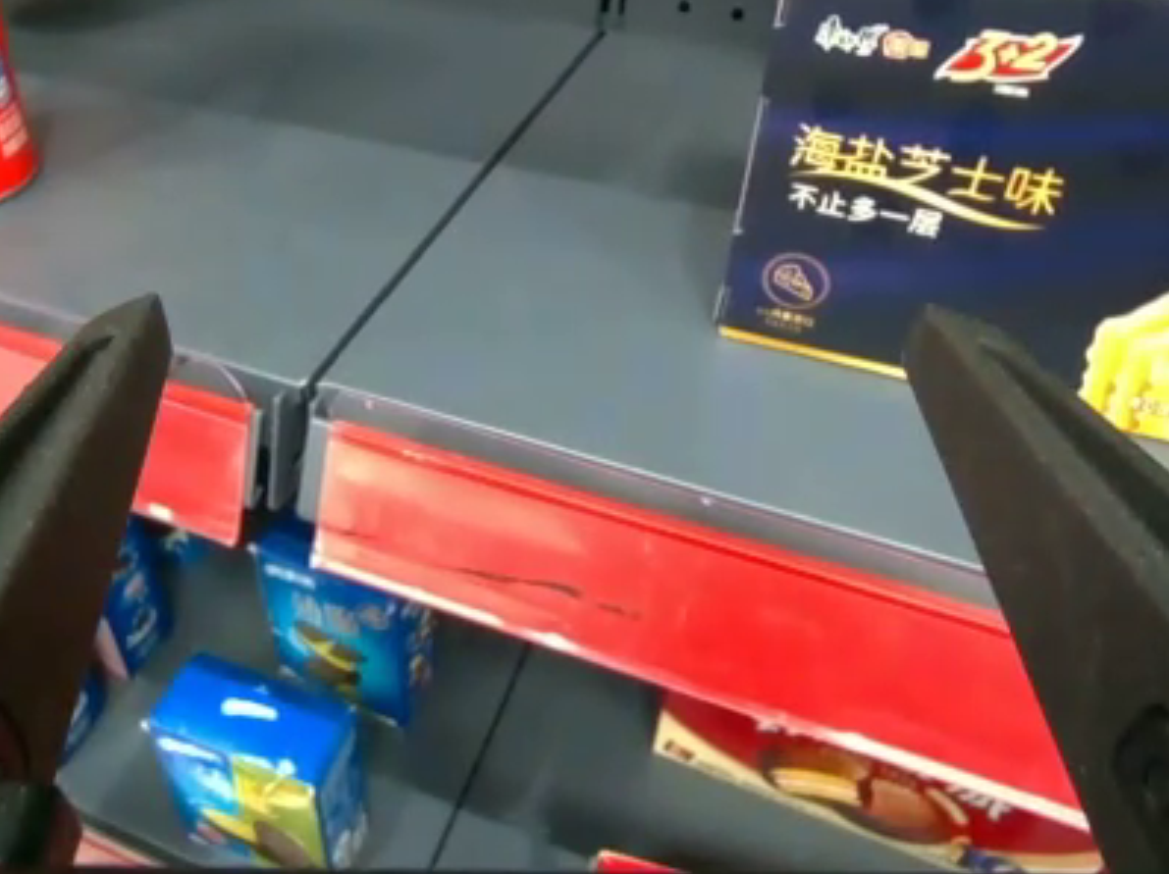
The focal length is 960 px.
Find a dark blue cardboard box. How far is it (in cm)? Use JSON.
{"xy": [254, 740], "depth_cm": 51.4}
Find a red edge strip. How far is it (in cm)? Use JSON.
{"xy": [805, 642], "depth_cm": 22.0}
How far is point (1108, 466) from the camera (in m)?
0.092
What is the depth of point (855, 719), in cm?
22.1
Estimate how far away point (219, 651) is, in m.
0.642
